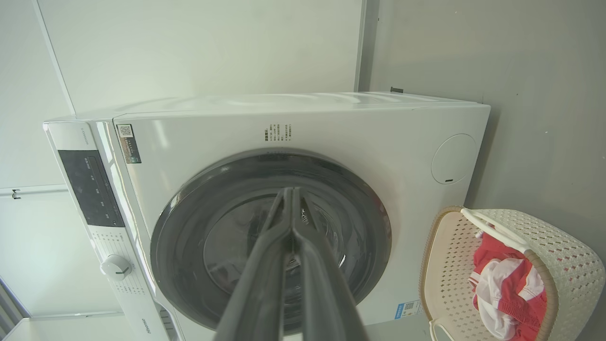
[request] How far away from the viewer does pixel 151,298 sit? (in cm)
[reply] 55.5 cm
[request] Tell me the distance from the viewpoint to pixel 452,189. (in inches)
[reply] 20.3 in
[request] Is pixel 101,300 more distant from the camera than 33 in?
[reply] yes
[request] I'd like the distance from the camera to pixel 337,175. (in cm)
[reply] 44.1 cm
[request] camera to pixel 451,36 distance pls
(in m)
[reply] 0.571 m
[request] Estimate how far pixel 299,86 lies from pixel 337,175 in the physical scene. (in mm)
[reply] 694 mm
